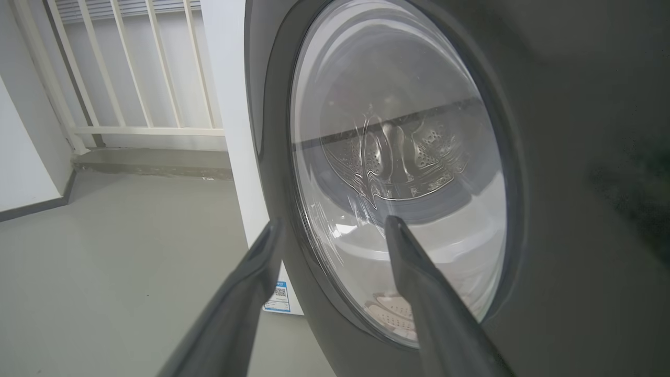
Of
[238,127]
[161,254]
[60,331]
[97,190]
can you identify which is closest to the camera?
[238,127]

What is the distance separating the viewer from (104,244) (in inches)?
33.14

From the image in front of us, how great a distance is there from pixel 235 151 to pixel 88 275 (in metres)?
0.713

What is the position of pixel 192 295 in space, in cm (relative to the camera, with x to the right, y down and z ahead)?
(-37.9, 29.9, 66.8)

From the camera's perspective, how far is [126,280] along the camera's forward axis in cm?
70.9

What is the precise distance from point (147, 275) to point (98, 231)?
37.0cm

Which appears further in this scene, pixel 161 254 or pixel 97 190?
pixel 97 190

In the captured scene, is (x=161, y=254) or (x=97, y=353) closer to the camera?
(x=97, y=353)

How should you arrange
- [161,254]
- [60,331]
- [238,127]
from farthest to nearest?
[161,254] → [60,331] → [238,127]

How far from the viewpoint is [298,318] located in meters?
0.608

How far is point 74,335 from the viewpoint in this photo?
0.562 meters

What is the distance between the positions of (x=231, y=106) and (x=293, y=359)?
51.0 cm

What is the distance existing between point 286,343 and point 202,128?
860 millimetres

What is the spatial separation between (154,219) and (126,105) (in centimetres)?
49.9

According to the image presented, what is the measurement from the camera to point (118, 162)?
3.696 feet

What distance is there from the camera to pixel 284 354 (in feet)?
1.747

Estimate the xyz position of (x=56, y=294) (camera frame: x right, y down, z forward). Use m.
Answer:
(-0.783, 0.310, 0.665)

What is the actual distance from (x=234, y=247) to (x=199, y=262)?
10.9 centimetres

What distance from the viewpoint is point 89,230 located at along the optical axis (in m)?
0.904

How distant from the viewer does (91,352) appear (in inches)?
20.77

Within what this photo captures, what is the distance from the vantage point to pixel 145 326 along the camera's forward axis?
0.587 metres

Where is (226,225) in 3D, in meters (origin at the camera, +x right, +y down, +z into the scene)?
(-0.396, 0.156, 0.925)

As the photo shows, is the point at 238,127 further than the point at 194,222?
No
